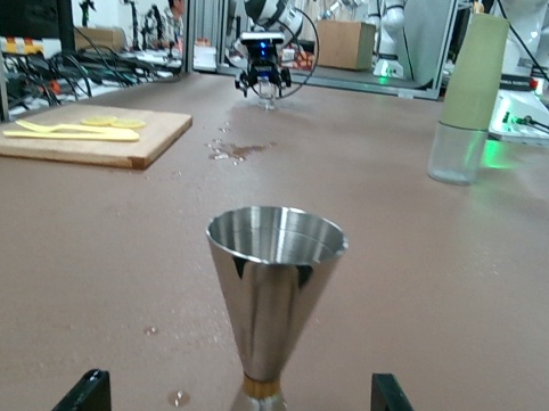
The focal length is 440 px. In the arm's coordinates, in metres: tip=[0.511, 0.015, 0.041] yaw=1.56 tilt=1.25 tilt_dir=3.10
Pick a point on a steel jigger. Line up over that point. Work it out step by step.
Steel jigger: pixel (271, 312)
Where the gripper would land: (242, 381)
Error right in the image ≈ 0.007 m
Error up in the image ≈ -0.011 m (measured in the arm's xy plane; from this camera angle, the point appears above the landing spot)
Image right, in the arm's axes = (cos(yaw), sin(yaw)) = (cos(1.56), sin(1.56)) = (0.011, 1.000)
Image up, in the arm's axes = (-sin(yaw), cos(yaw)) = (-1.000, 0.011)
Move = error right · image right + error up · image up = 0.007 · (0.011, 1.000) + (-0.011) · (-1.000, 0.011) = (0.011, 0.007) m
Goal = tip + move = (0.511, 0.015) + (0.011, 0.007) = (0.522, 0.022) m
Distance to move = √(0.011² + 0.007²) = 0.013 m
Lined up before moving (within 0.02 m)? 0.013 < 0.02, so yes
